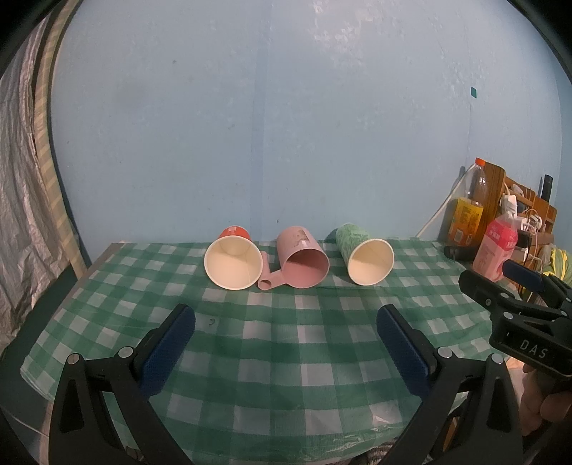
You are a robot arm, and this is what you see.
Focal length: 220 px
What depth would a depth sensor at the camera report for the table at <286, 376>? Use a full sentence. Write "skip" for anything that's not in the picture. The estimated depth of the table at <286, 376> from the camera is 0.209 meters.
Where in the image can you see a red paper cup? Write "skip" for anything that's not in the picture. <234, 263>
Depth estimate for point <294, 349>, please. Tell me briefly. The camera sees point <294, 349> at a depth of 0.243 meters.
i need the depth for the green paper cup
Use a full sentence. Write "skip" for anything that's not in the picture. The camera's distance to the green paper cup comes out to 0.380 meters.
